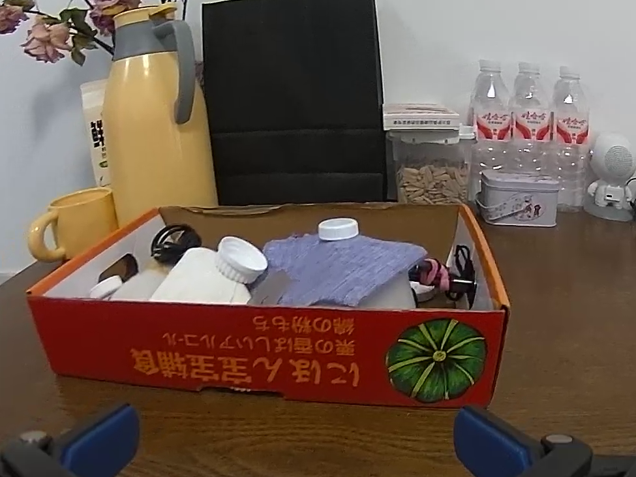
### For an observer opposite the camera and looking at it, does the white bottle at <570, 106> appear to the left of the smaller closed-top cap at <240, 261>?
yes

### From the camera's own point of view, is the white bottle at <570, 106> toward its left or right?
right

